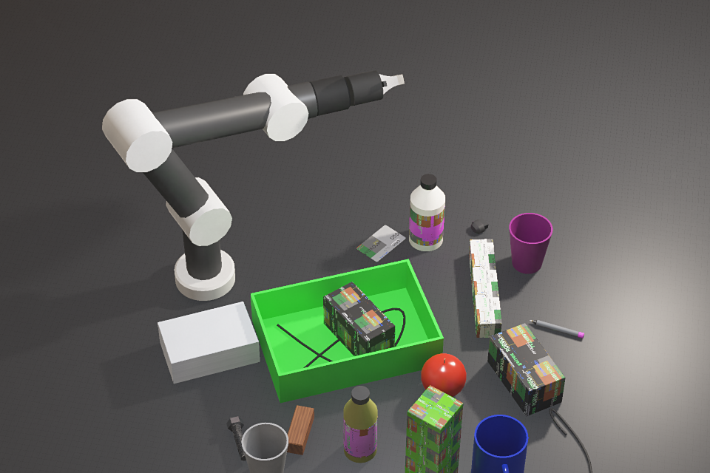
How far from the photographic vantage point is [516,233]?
303.3cm

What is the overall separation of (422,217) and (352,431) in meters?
0.512

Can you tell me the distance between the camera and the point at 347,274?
293.5 cm

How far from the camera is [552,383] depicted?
276.8 cm

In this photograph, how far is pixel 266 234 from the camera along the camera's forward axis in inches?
122.42

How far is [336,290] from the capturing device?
289.6 cm

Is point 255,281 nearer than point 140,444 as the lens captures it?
No

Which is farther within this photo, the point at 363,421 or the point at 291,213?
the point at 291,213

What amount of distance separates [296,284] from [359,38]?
814 mm

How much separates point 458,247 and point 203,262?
0.498m

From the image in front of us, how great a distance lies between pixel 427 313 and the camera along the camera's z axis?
2.883 m

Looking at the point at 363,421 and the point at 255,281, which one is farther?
the point at 255,281

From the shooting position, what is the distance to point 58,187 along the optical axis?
10.500 feet

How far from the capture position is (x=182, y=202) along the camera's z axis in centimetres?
281.0

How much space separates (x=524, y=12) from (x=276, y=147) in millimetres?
701

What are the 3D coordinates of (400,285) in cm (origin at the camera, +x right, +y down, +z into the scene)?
(8.5, 9.2, 300.0)

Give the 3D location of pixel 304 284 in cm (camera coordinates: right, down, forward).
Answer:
(-9.2, 8.7, 291.8)
